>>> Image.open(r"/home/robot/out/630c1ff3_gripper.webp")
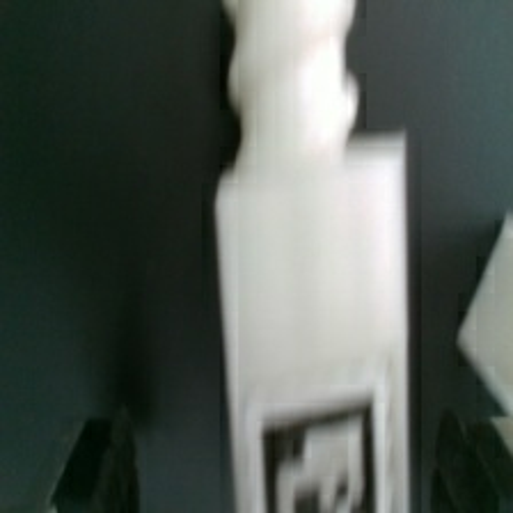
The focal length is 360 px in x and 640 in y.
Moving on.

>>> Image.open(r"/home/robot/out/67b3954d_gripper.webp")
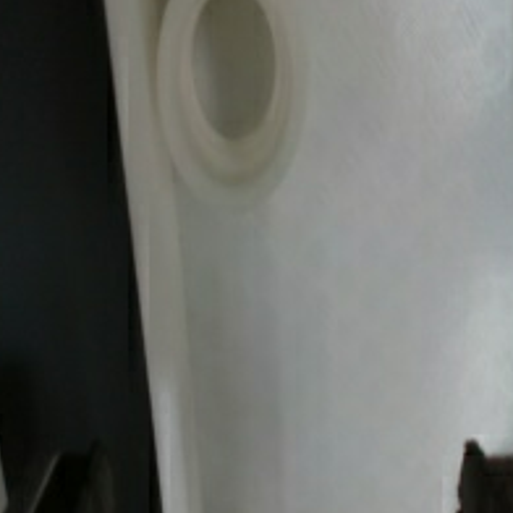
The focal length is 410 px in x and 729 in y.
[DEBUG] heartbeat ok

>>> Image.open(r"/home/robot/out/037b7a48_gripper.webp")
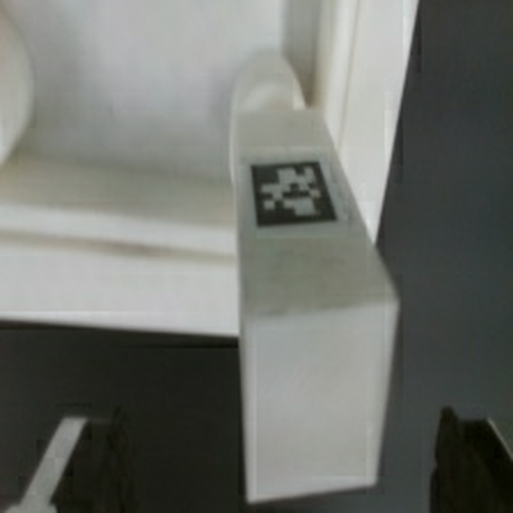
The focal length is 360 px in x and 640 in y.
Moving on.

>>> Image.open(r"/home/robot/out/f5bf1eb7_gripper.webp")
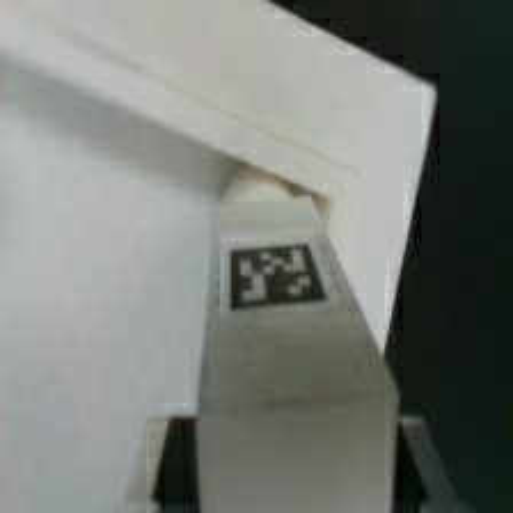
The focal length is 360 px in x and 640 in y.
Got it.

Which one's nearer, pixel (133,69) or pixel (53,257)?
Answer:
pixel (133,69)
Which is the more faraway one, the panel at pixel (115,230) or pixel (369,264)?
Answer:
the panel at pixel (115,230)
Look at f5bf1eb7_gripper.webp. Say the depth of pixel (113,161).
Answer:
about 139 millimetres
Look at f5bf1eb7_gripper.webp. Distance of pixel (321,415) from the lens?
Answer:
about 63 millimetres
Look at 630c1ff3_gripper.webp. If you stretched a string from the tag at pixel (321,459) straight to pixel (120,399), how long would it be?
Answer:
about 52 millimetres
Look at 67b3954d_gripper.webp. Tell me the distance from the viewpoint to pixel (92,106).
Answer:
about 117 millimetres
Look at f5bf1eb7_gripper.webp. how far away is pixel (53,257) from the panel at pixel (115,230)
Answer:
about 25 millimetres
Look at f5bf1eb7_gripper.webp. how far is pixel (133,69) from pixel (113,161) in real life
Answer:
about 37 millimetres
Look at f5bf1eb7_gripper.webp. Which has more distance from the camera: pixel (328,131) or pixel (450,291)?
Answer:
pixel (450,291)
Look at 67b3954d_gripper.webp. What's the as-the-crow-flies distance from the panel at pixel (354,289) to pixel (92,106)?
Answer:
about 85 millimetres
